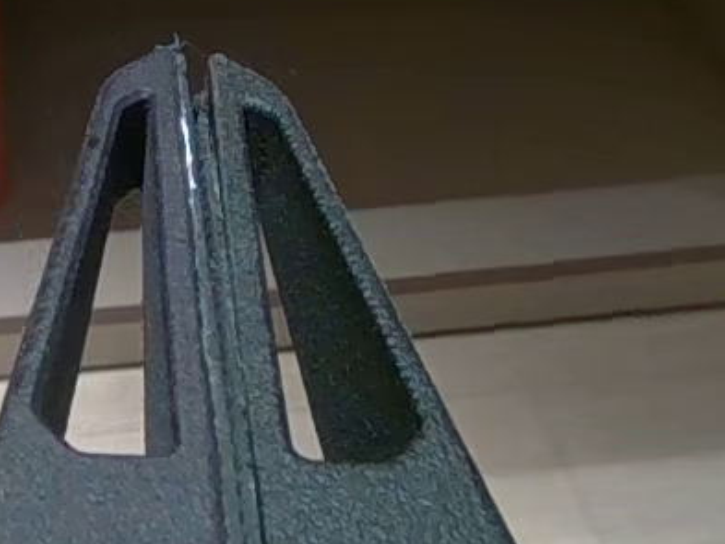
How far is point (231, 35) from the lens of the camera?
1070mm

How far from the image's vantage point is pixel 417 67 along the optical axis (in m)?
1.09

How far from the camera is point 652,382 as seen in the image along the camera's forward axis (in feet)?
3.28

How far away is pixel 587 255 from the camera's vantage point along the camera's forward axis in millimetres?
974

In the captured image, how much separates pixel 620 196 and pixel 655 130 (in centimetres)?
9.5

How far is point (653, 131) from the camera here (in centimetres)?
107.9

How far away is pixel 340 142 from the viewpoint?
100.8cm

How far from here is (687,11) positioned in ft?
3.88

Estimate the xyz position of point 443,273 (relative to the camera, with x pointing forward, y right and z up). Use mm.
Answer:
(939, 56, 1)

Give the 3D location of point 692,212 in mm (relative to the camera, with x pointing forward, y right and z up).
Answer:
(1022, 251, 50)

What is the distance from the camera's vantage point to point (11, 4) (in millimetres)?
1057

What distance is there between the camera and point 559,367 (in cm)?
99.6

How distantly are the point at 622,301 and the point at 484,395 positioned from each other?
14.5 cm

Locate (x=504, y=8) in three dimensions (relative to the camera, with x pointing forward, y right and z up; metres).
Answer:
(1.171, 0.129, 0.252)
